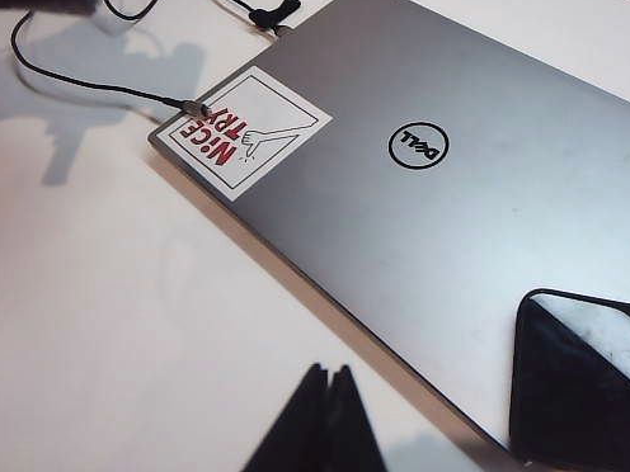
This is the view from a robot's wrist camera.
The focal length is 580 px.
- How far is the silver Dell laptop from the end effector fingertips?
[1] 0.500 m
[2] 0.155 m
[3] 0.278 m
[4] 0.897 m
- 3
